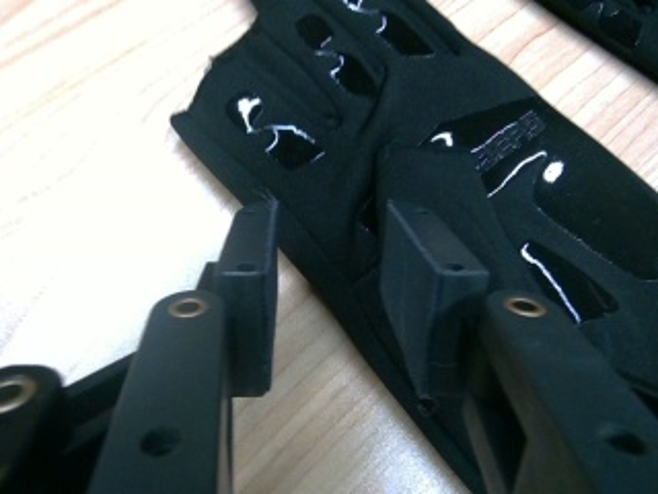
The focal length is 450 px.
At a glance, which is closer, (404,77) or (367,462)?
(367,462)

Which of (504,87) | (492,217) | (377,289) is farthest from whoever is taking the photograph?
(504,87)

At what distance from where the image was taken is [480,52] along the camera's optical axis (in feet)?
0.533

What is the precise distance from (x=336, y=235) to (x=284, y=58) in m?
0.066

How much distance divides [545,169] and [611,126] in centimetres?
5.0

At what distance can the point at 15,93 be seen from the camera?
0.432 feet

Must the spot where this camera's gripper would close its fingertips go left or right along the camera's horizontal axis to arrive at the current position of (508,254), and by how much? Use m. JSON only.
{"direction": "right", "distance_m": 0.045}

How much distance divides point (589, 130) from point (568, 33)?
4.9 centimetres

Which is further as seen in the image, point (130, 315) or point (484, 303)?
point (130, 315)

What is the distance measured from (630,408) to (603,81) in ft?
0.534

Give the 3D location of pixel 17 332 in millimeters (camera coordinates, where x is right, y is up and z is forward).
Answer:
(-78, -21, 106)

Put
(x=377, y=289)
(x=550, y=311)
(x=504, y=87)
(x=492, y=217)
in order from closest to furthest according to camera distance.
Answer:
(x=550, y=311)
(x=377, y=289)
(x=492, y=217)
(x=504, y=87)

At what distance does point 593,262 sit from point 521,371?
82mm

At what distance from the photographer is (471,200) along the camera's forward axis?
0.429 feet

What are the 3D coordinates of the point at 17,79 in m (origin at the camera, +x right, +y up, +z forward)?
(-0.099, 0.053, 0.134)

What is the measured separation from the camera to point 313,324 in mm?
119

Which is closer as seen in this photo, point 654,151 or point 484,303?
point 484,303

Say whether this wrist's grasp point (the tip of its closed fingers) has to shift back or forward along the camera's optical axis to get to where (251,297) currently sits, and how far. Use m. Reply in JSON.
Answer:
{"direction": "back", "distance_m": 0.036}

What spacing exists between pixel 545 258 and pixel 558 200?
0.83 inches

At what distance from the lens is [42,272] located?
113 millimetres

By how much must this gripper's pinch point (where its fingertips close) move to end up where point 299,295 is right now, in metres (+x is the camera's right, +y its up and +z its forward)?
(-0.011, -0.006, 0.001)

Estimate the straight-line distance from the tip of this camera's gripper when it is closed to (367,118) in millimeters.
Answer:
52

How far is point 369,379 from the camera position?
11.6 centimetres

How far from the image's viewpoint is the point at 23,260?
11.3 cm

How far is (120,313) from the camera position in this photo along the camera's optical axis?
112 millimetres

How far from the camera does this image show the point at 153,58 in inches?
5.70

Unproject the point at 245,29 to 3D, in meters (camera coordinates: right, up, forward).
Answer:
(-0.030, 0.077, 0.156)
